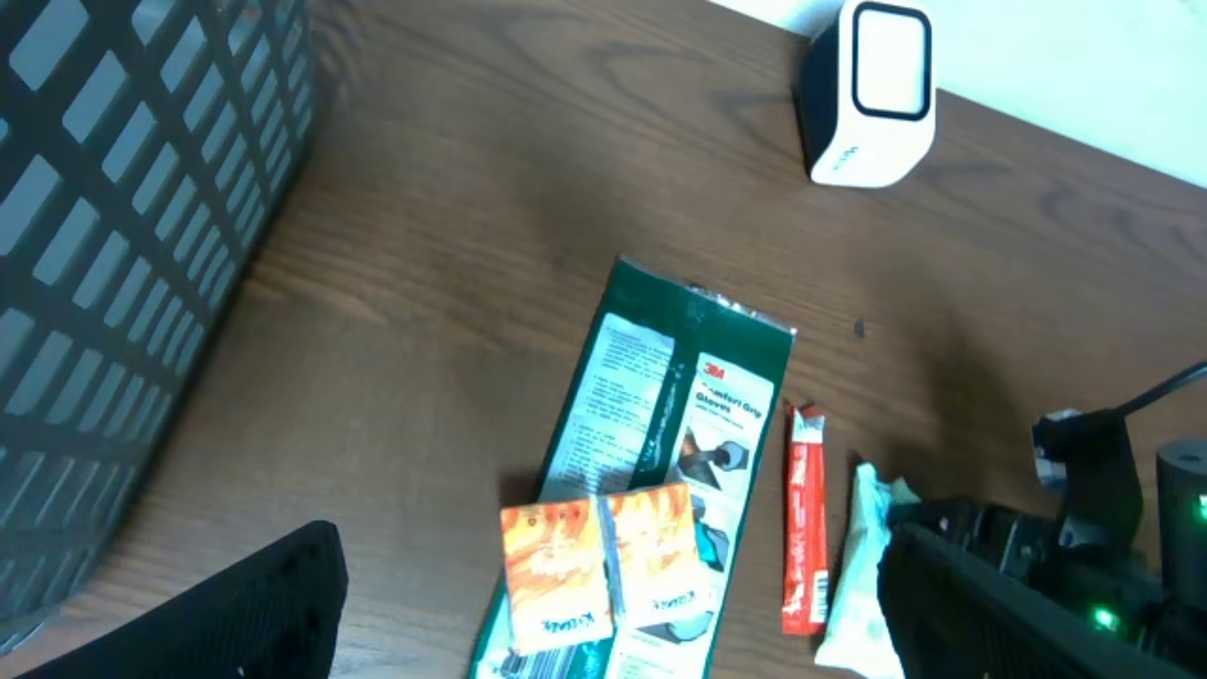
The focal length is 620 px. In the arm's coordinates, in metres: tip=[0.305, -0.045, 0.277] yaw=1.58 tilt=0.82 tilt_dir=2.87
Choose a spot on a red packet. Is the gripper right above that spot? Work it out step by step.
Red packet: pixel (806, 576)
Where the gripper would land: (465, 546)
Gap right in the picture ≈ 0.217 m
Gap up in the picture ≈ -0.017 m
Picture right, in the arm's axes = (cos(yaw), sin(yaw)) = (cos(1.58), sin(1.58)) = (-0.009, 1.000)
Picture up, in the arm's axes = (-sin(yaw), cos(yaw)) = (-1.000, -0.009)
Move = gap right · picture right + gap up · picture up = 0.217 · (-0.009, 1.000) + (-0.017) · (-1.000, -0.009) = (0.015, 0.217) m
Target = tip + move = (0.305, -0.045) + (0.015, 0.217) = (0.320, 0.172) m
Distance to move = √(0.015² + 0.217²) = 0.218 m
Lined up (within 0.02 m)? 0.218 ≥ 0.02, so no
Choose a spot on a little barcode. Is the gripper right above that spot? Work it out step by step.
Little barcode: pixel (819, 610)
Where the gripper would land: (465, 546)
Gap right in the picture ≈ 0.227 m
Gap up in the picture ≈ -0.038 m
Picture right, in the arm's axes = (cos(yaw), sin(yaw)) = (cos(1.58), sin(1.58)) = (-0.009, 1.000)
Picture up, in the arm's axes = (-sin(yaw), cos(yaw)) = (-1.000, -0.009)
Move = gap right · picture right + gap up · picture up = 0.227 · (-0.009, 1.000) + (-0.038) · (-1.000, -0.009) = (0.036, 0.227) m
Target = tip + move = (0.305, -0.045) + (0.036, 0.227) = (0.341, 0.182) m
Distance to move = √(0.036² + 0.227²) = 0.230 m
Lined up (within 0.02 m)? 0.230 ≥ 0.02, so no
